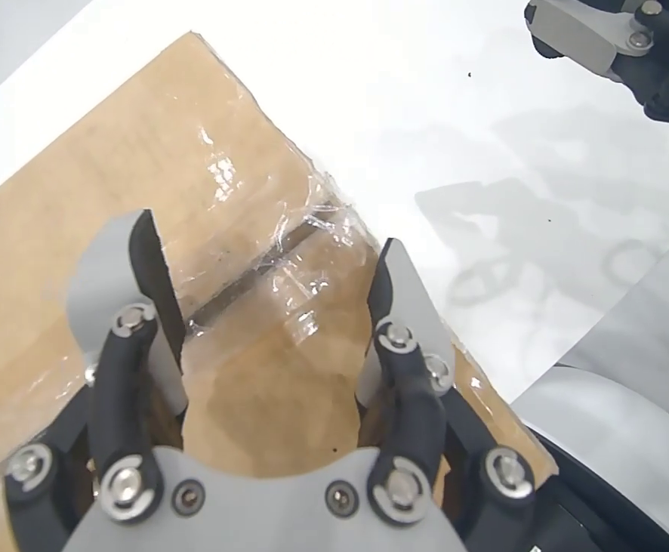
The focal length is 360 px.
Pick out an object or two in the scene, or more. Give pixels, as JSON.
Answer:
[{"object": "crinkled clear tape", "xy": [259, 279]}]

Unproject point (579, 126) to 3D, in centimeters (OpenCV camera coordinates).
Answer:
(20.7, -12.6, 32.3)

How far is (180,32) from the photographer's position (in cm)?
33.9

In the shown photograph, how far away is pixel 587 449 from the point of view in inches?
21.85

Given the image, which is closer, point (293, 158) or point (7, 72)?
point (293, 158)

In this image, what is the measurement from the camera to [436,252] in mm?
312

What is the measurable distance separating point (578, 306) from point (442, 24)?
0.275 meters

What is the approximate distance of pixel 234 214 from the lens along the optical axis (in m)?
0.141

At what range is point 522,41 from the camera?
33.4 centimetres

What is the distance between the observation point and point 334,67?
0.333 meters

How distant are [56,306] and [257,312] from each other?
3.69 inches

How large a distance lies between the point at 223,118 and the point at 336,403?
0.419 ft

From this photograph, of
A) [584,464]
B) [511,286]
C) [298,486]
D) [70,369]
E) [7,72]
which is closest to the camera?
[298,486]

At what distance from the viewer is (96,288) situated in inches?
3.14

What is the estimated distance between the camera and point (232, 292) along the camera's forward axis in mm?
139

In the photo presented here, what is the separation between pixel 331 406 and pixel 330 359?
0.056ft

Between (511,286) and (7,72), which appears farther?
(7,72)

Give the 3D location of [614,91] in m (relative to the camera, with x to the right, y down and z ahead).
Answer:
(0.243, -0.159, 0.326)
